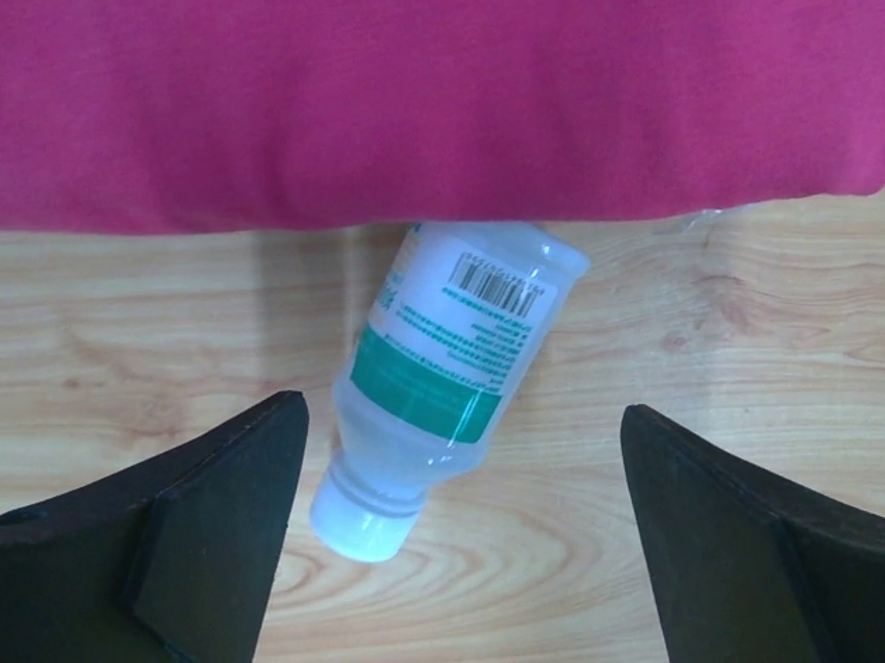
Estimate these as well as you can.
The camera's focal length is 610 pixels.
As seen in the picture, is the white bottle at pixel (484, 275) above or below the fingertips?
The white bottle at pixel (484, 275) appears above the fingertips in the picture.
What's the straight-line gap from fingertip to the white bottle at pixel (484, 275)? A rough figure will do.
Around 3 centimeters to the white bottle.
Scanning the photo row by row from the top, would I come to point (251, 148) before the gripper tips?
Yes.
